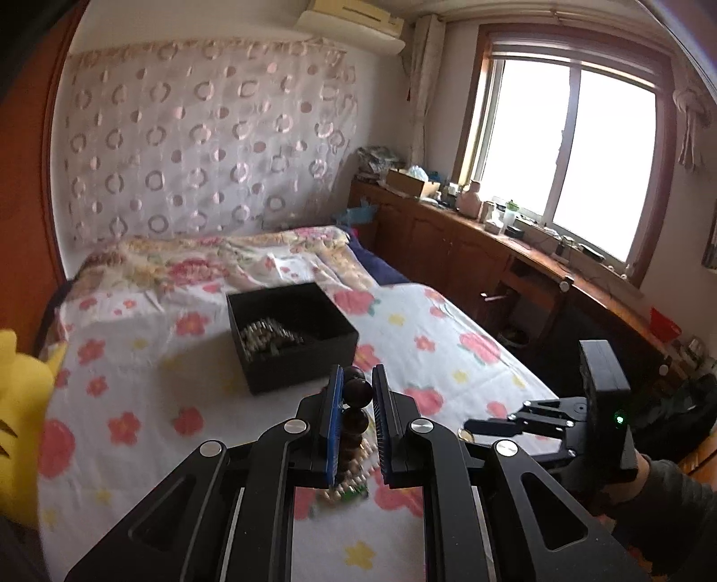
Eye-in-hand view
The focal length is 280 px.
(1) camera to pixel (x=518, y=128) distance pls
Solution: Approx. 141.6cm
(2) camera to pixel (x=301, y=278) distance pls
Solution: Approx. 105.8cm
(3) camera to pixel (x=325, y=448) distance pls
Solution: Approx. 7.1cm
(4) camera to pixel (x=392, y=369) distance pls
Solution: Approx. 34.8cm
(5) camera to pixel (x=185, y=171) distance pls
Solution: Approx. 146.5cm
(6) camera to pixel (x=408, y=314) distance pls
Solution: Approx. 46.6cm
